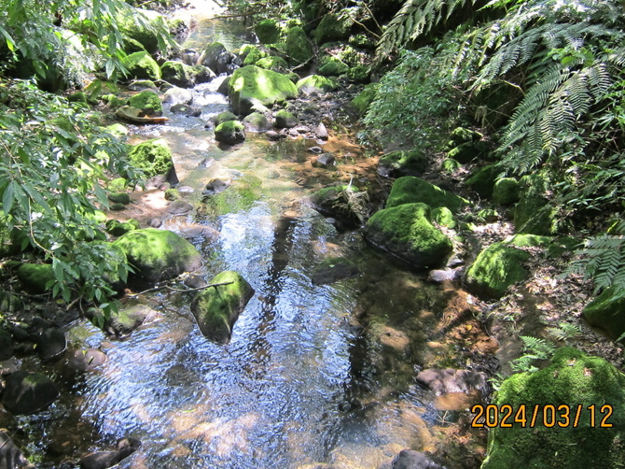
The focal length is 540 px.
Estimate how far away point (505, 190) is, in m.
5.555
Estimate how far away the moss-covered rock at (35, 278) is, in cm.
429.7
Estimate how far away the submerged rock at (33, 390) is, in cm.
338.5
